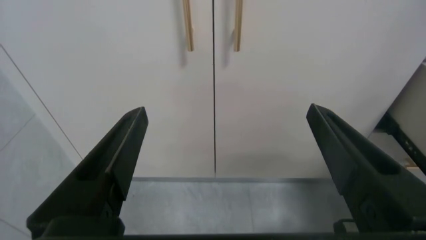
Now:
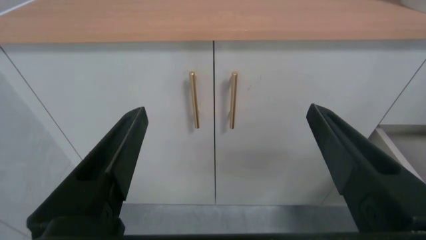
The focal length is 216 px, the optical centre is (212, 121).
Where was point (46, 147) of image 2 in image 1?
out of view
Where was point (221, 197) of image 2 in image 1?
[223, 166]
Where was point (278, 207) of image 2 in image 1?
[288, 183]
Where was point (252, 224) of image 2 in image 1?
[258, 202]
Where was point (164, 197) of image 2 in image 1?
[154, 168]
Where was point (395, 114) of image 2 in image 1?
out of view
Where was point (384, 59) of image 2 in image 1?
out of view
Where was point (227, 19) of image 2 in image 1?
out of view
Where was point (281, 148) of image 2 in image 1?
[298, 89]
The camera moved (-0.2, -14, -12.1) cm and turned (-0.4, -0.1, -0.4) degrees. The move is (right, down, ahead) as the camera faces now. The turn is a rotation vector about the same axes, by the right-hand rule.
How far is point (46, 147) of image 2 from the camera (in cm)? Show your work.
Same point in image 1: out of view, so can't triangulate
Estimated depth ~ 54.4 cm
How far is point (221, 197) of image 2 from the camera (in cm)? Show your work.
Same point in image 1: (223, 166)
Lens distortion: small
With the camera's turn undone = (223, 166) rotated by (0.4, 0.1, 0.4) degrees = (223, 165)
Disparity in y = 165 - 197 = -32 px
Pixels from centre = 165 - 121 = 44 px
Depth = (focal length * move down - pixels from centre * move ahead) / disparity = (216 * (-14) - 44 * (-12.1)) / (-32) = (-3024 - (-532.4)) / (-32) = -2491.6 / (-32) = 77.9 cm
